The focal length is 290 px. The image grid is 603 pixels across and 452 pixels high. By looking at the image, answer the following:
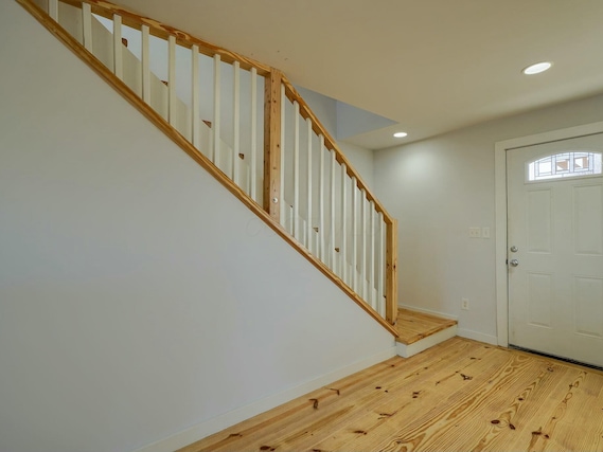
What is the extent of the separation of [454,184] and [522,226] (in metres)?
0.78

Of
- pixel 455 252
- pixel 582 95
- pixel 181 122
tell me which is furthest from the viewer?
pixel 455 252

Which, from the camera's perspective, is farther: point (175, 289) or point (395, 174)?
point (395, 174)

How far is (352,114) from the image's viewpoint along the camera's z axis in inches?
135

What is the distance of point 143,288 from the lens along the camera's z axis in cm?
145

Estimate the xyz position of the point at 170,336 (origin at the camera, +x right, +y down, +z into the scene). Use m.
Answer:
(-0.67, 0.56, 1.51)

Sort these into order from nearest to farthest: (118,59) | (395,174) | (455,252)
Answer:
1. (118,59)
2. (455,252)
3. (395,174)

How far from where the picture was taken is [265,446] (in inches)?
60.1

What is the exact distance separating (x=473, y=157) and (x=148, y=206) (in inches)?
121

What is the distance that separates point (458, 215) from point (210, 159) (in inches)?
105

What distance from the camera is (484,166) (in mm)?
2927

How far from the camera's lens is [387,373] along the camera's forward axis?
91.3 inches

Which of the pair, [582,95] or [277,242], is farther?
[582,95]

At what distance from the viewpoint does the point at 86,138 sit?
52.2 inches

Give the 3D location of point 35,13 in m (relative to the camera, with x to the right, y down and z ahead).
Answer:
(-1.09, -0.88, 1.24)

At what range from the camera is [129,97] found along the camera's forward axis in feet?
4.64

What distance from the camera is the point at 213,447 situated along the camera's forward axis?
60.0 inches

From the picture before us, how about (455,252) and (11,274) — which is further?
(455,252)

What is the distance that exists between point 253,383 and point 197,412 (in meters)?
0.34

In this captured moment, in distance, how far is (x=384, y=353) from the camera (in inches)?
100

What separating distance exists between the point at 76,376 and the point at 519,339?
3.41 metres

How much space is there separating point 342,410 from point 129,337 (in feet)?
4.34

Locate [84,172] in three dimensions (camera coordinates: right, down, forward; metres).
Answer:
(-0.95, -0.24, 1.32)
